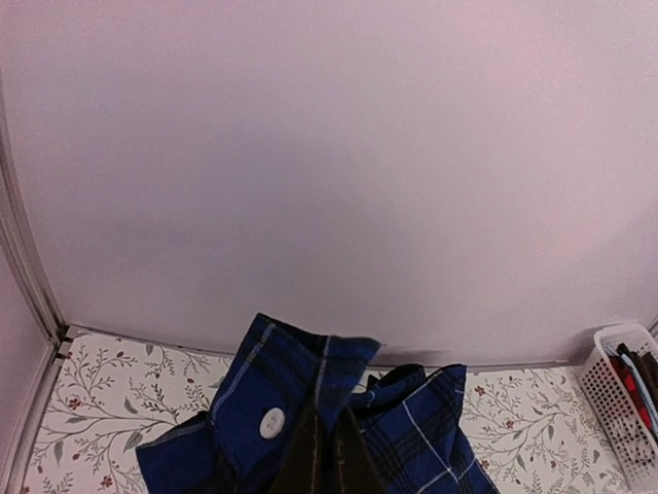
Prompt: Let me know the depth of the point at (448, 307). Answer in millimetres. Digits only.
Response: 428

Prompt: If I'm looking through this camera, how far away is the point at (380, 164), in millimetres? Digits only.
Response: 301

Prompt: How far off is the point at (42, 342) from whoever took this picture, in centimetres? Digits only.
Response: 36.6

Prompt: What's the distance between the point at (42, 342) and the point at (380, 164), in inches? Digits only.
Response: 19.5

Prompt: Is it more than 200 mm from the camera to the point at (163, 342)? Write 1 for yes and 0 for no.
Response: 1

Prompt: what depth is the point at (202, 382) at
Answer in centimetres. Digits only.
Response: 40.1

